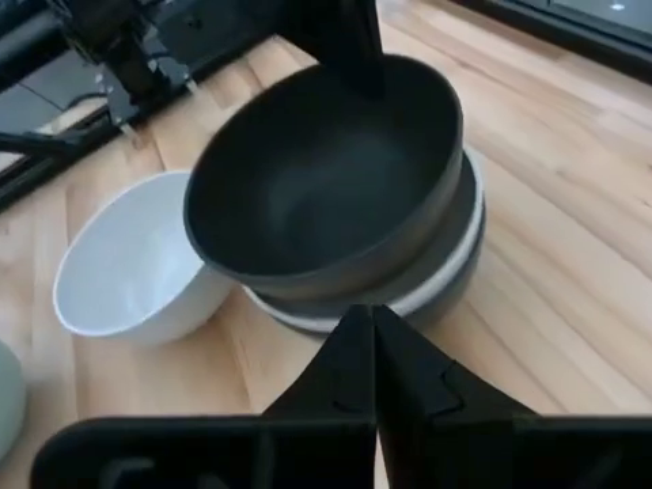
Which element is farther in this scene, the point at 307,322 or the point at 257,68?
the point at 257,68

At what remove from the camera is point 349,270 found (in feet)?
0.62

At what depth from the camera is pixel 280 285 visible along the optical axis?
0.640ft

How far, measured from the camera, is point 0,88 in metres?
0.90

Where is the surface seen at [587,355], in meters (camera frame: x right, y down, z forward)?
(0.150, 0.063, 0.247)

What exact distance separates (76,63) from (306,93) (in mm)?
829

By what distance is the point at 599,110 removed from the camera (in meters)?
0.34

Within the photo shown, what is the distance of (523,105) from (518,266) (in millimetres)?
165

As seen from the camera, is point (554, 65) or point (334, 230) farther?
point (554, 65)

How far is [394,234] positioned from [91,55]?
0.54 m

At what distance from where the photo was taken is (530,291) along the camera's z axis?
0.920 ft

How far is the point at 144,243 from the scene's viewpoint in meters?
0.39

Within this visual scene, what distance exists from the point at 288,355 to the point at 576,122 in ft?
0.95

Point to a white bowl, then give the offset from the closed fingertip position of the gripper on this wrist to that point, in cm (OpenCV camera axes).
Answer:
(440, 277), offset (4.2, -0.4, 10.0)

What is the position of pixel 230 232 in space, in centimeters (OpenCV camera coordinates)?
(-5.5, -0.7, 25.4)

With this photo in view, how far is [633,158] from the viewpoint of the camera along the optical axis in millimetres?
310

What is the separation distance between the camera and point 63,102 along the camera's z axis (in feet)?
2.58

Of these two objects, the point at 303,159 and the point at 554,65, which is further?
the point at 554,65
